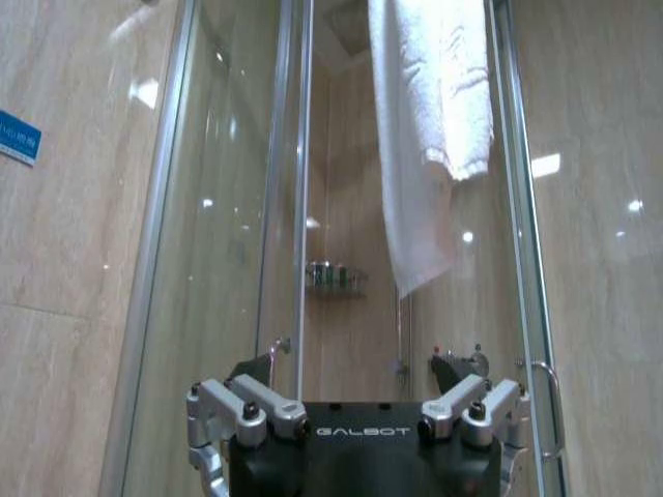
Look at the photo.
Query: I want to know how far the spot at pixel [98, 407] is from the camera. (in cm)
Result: 72.3
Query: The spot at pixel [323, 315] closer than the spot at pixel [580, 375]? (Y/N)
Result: N.
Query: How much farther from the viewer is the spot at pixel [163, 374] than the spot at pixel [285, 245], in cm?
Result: 14.8
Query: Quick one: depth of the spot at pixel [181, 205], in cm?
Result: 87.4
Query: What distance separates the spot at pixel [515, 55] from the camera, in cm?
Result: 95.9
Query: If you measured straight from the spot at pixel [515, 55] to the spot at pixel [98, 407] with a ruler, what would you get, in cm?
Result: 123.8
